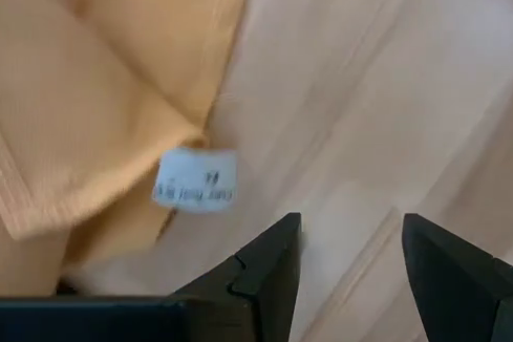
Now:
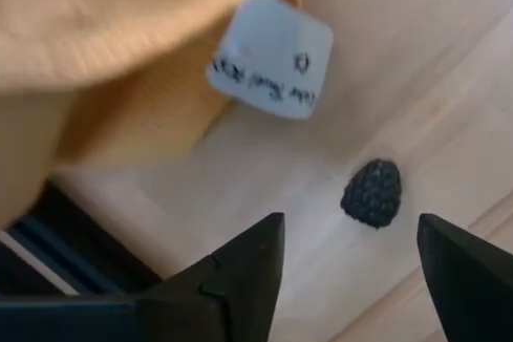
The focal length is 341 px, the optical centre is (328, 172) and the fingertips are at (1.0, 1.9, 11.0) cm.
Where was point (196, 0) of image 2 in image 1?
[136, 159]
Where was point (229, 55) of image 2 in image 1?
[163, 184]
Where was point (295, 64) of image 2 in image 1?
[207, 179]
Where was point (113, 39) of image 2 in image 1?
[91, 192]
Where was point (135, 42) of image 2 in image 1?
[104, 191]
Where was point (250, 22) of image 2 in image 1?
[171, 164]
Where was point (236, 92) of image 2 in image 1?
[174, 205]
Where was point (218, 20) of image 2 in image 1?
[153, 167]
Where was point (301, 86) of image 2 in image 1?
[215, 192]
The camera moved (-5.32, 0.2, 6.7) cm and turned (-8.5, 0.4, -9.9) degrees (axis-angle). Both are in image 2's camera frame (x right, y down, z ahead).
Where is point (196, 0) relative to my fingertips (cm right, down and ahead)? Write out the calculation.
Match in image 1: (136, 159)
Lens distortion: small
With the camera's turn undone = (136, 159) rotated by (8.5, -0.4, 9.9) degrees = (138, 73)
Shift in y = 73 - 0 = 73 px
Pixels from centre = 73 - 172 = -99 px
Depth = (focal length × move down - pixels from centre × move ahead) / shift = (341 × 0.2 - (-99) × 6.7) / 73 = (68.2 - (-663.3)) / 73 = 731.5 / 73 = 10.0 cm
Right of the camera = (x - centre x) × depth / focal length = (196 - 328) × 10.0 / 341 = -3.9 cm
Down from the camera = (y - centre y) × depth / focal length = (0 - 172) × 10.0 / 341 = -5.0 cm
From the fingertips = (right, down, depth) - fingertips = (-3.9, -5.0, 10.0) - (1.0, 1.9, 11.0) = (-4.9, -6.9, -1.0) cm
If I closed now, would that point be between the fingertips? no
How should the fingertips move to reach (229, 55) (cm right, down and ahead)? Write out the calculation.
Match in image 1: (163, 184)
Lens distortion: small
With the camera's turn undone = (163, 184) rotated by (8.5, -0.4, 9.9) degrees = (163, 104)
Shift in x = 163 - 229 = -66 px
Pixels from centre = 163 - 328 = -165 px
Depth = (focal length × move right - pixels from centre × move ahead) / shift = (341 × (-5.32) - (-165) × 6.7) / (-66) = (-1814.12 - (-1105.5)) / (-66) = -708.62 / (-66) = 10.7 cm
Right of the camera = (x - centre x) × depth / focal length = (229 - 328) × 10.7 / 341 = -3.1 cm
Down from the camera = (y - centre y) × depth / focal length = (55 - 172) × 10.7 / 341 = -3.7 cm
From the fingertips = (right, down, depth) - fingertips = (-3.1, -3.7, 10.7) - (1.0, 1.9, 11.0) = (-4.1, -5.6, -0.3) cm
If I closed now, would that point be between the fingertips? no
